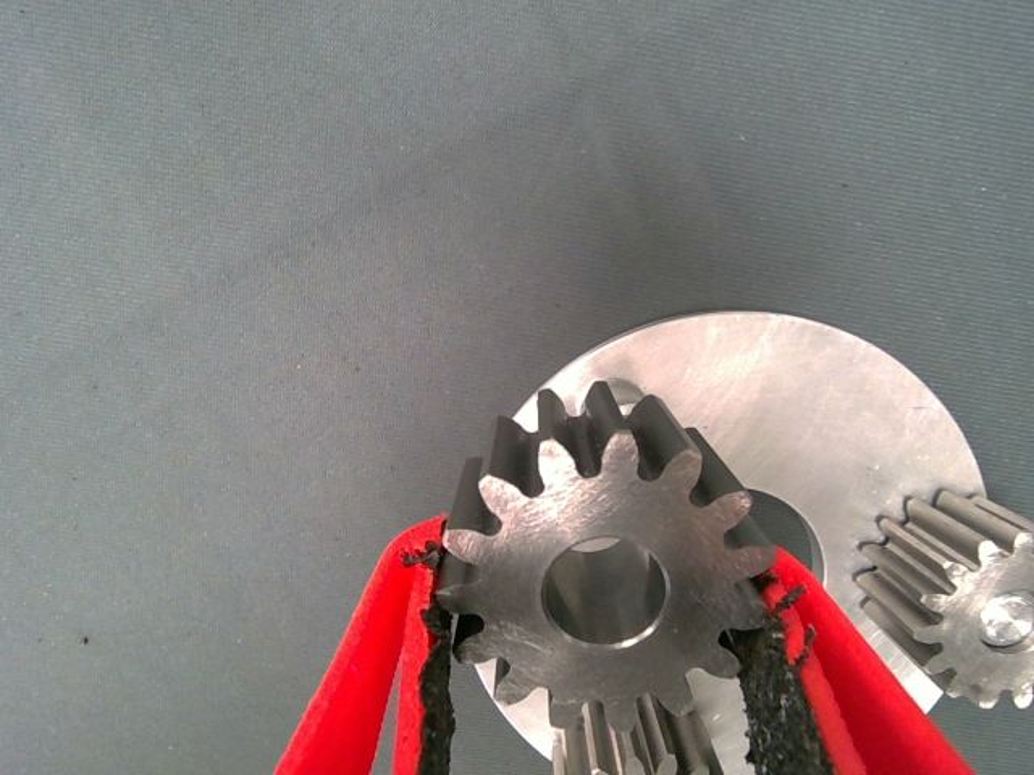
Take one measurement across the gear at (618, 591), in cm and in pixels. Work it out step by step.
True size ≈ 3.8 cm
Edge pixels: (489, 455), (690, 667)
Size in pixels = √((690 - 489)² + (667 - 455)²) = 292 px
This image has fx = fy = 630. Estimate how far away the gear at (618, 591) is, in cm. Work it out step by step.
Distance from the camera = focal length · true size / size in pixels = 630 · 3.8 / 292 = 8.2 cm
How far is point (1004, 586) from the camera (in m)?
0.132
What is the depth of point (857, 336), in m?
0.157
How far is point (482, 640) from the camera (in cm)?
7.9
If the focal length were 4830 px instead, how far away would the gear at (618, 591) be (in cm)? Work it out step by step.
Distance from the camera = focal length · true size / size in pixels = 4830 · 3.8 / 292 = 62.9 cm
